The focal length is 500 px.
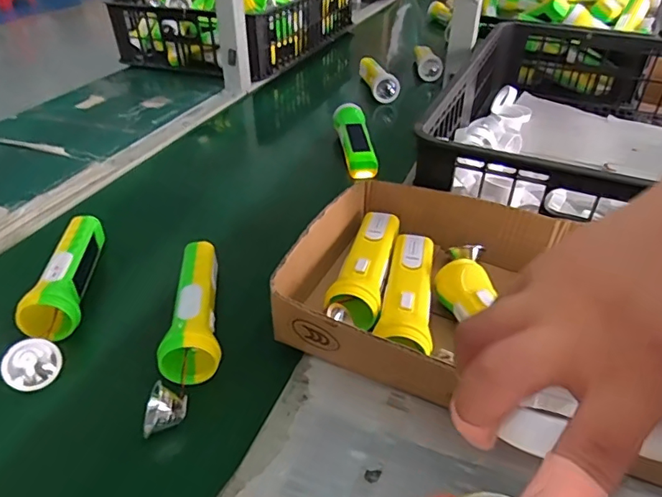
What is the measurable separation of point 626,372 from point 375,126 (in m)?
0.907

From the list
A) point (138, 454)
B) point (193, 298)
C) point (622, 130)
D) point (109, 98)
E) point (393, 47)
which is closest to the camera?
point (138, 454)

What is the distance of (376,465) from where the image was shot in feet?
1.226

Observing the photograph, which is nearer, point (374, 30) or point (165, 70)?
point (165, 70)

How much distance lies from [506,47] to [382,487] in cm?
86.2

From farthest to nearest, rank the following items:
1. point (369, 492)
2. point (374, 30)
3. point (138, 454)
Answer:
point (374, 30)
point (138, 454)
point (369, 492)

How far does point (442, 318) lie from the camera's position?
0.495 m

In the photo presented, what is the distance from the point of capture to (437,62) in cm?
104.7

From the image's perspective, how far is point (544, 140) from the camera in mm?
776

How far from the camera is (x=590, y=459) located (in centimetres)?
15.1

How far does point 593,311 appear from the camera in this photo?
0.178 metres

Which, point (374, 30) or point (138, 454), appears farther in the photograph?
point (374, 30)

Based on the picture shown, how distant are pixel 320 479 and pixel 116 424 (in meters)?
0.180

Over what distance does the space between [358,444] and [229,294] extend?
0.289m

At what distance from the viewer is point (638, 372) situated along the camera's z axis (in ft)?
0.526

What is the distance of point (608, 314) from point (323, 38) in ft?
4.039

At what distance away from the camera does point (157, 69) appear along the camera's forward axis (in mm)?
1087

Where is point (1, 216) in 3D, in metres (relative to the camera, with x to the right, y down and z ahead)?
(-0.416, -0.040, 0.638)

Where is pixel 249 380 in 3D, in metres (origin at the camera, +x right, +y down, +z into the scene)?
(-0.084, 0.136, 0.514)

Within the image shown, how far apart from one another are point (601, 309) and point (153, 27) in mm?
1109

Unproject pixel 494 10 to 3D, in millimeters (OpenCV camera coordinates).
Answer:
(349, -508, 1054)

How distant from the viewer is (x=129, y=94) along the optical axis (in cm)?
102.2

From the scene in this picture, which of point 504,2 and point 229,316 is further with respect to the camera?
point 504,2
